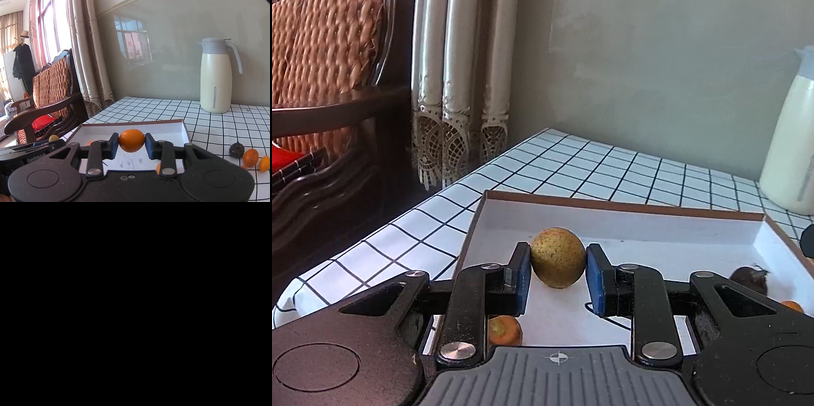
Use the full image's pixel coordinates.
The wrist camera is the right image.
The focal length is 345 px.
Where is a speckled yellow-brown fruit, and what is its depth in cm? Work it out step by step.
Pixel: (558, 257)
Endpoints: (556, 227), (560, 288)
Apparent span = √((560 − 556)² + (288 − 227)²) = 61 px
Real span ≈ 2.6 cm
Distance = focal length × real span ÷ apparent span = 345 × 2.6 ÷ 61 = 14.7 cm
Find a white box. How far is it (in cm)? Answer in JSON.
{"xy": [761, 243], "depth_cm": 35.8}
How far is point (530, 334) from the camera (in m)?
0.236
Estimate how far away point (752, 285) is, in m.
0.271
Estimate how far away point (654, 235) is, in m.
0.363
